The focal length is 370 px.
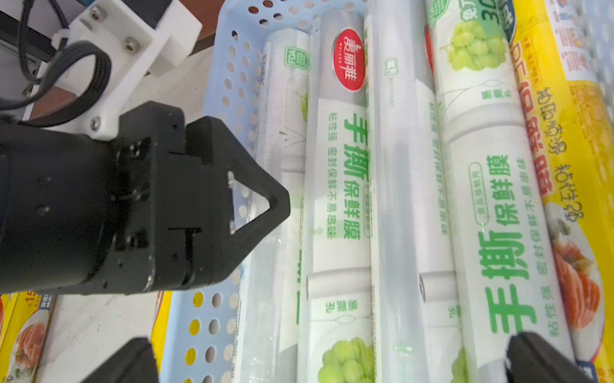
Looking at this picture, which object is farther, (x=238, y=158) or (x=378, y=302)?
(x=378, y=302)

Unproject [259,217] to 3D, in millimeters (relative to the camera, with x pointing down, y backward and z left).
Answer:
(12, -208, 25)

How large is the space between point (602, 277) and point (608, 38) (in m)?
0.11

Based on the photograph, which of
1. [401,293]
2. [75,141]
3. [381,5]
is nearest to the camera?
[75,141]

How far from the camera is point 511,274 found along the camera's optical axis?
176 millimetres

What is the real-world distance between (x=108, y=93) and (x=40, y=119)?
0.03 m

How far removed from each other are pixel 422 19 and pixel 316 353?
0.22m

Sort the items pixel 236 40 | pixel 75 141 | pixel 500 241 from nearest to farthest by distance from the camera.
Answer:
pixel 75 141 < pixel 500 241 < pixel 236 40

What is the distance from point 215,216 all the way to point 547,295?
156mm

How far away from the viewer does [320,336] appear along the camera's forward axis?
0.22m

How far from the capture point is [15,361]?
403 mm

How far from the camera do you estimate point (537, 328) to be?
16.8 cm

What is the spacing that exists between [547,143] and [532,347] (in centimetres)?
14.2

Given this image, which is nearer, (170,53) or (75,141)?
(75,141)

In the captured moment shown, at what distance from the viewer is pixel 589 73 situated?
18.6 cm

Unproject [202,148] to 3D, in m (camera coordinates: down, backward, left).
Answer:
(-0.019, -0.170, 0.047)

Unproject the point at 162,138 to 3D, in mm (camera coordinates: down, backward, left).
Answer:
(-21, -150, 58)

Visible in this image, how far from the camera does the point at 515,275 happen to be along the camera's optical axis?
0.17m

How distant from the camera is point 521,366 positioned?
0.09 meters

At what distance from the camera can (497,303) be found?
0.18m

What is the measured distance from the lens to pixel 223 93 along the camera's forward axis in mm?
282

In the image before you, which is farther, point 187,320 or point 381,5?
point 381,5

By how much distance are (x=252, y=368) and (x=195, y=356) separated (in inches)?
1.39
